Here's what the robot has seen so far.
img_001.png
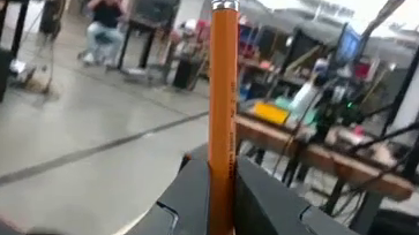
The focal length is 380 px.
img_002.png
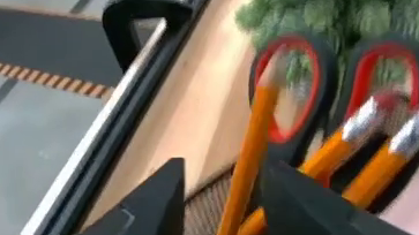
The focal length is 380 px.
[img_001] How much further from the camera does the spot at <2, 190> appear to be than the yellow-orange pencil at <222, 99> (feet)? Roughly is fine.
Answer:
It's 6 ft farther away.
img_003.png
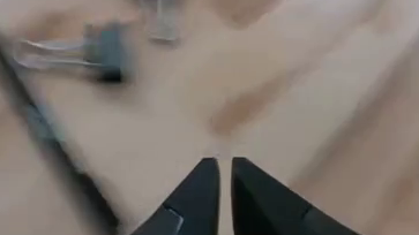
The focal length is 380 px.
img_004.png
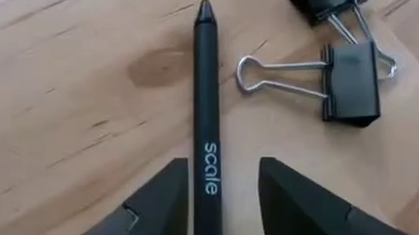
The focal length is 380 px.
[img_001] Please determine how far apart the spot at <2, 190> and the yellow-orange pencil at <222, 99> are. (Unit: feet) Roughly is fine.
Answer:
Best guess: 7 ft.
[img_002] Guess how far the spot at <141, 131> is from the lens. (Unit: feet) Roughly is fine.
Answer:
Somewhere near 1 ft.
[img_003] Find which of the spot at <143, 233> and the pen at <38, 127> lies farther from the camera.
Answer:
The pen at <38, 127> is more distant.
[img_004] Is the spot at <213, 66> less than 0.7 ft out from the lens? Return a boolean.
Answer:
True
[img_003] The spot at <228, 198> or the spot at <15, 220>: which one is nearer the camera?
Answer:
The spot at <228, 198> is nearer.
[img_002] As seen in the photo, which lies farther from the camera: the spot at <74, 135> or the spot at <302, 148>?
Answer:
Looks like the spot at <74, 135>.
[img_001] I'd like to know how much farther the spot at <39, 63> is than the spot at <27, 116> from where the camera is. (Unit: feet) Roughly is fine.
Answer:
The gap is 4 ft.
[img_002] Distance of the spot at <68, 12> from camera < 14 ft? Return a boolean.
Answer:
True
